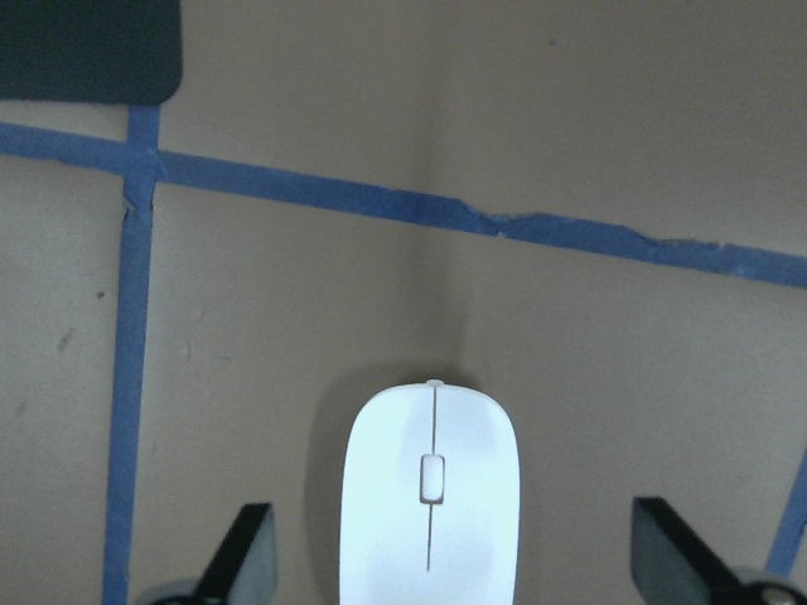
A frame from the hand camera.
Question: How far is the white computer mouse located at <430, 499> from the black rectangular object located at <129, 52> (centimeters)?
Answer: 16.6 cm

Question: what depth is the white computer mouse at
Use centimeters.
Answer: 18.3 cm

